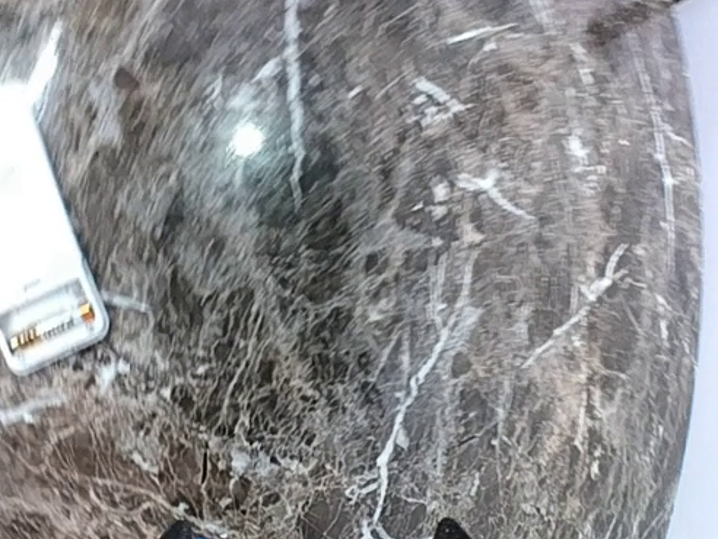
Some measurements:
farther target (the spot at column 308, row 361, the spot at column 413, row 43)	the spot at column 413, row 43
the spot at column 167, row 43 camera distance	9.9 inches
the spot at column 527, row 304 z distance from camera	13.4 inches
